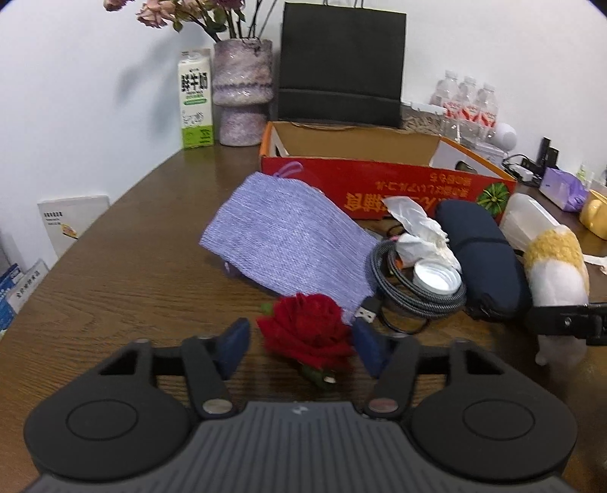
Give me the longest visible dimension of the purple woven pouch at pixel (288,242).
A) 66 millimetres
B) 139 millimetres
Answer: B
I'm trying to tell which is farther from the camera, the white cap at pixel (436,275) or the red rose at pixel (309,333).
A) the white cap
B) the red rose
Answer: A
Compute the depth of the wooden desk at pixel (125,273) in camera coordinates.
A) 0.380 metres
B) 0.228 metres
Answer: B
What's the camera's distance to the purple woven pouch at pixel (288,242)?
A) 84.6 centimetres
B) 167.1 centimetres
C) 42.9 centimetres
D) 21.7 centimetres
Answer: D
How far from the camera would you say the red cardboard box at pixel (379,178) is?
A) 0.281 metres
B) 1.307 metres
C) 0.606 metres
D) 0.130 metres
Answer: A
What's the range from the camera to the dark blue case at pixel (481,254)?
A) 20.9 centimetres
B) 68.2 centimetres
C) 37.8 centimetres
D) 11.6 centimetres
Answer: A
